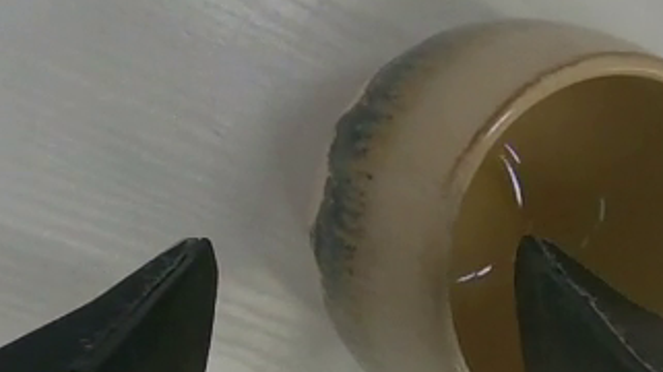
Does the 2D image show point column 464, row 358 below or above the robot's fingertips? Below
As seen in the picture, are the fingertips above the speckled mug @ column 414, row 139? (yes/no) No
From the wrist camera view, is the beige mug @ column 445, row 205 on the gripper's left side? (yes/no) No
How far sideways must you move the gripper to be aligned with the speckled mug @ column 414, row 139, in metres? 0.010 to the right
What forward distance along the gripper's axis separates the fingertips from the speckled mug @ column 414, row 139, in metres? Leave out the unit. 0.027
